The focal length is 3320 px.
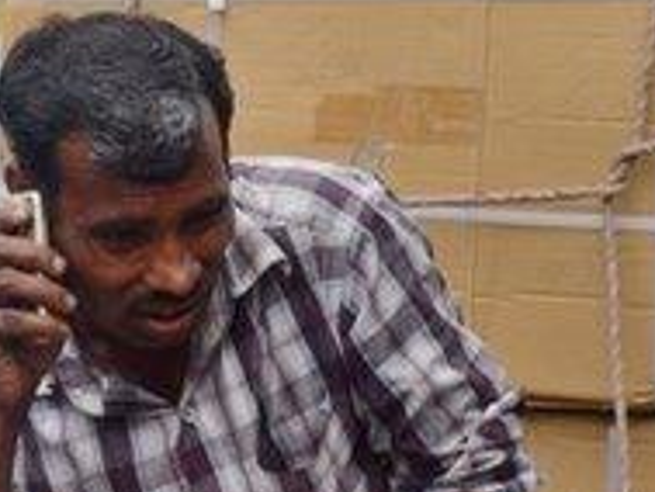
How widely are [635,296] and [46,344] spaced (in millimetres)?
1517

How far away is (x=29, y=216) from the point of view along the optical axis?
2696 mm

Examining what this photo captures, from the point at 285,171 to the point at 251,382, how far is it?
8.3 inches

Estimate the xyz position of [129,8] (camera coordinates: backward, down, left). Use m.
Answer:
(-4.23, -0.30, 0.25)

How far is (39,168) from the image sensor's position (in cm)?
278

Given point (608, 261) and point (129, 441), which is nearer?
point (129, 441)

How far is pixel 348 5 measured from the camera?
13.6 ft

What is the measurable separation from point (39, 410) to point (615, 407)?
1255 millimetres

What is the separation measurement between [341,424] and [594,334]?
1168 mm

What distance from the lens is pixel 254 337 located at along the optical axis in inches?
116

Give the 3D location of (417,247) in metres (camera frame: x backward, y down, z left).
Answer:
(-3.03, 0.00, -0.08)

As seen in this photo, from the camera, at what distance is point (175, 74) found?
2.79 meters

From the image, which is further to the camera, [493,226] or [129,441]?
[493,226]

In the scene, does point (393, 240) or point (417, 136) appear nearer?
point (393, 240)

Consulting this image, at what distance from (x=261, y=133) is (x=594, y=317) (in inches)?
19.1

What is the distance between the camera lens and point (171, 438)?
294cm

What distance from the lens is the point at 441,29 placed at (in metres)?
4.13

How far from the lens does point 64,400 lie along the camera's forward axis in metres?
2.95

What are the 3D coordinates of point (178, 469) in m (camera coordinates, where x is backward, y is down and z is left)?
(-2.95, 0.20, 0.13)

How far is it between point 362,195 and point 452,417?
236 millimetres

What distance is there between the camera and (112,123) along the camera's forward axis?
2.73m
